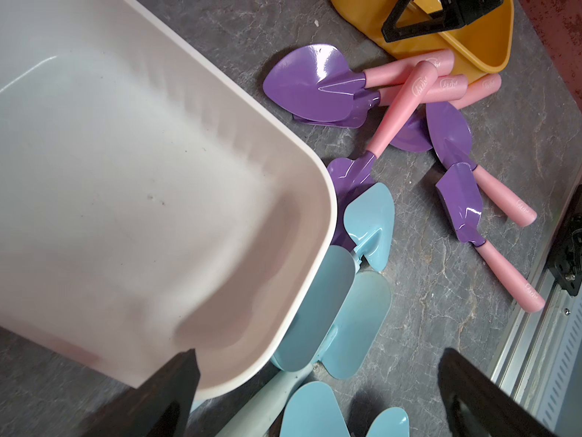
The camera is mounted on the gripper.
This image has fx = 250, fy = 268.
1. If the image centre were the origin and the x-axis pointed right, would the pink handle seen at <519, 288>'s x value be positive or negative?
positive
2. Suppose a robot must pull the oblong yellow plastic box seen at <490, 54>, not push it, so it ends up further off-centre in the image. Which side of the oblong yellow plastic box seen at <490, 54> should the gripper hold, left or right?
right
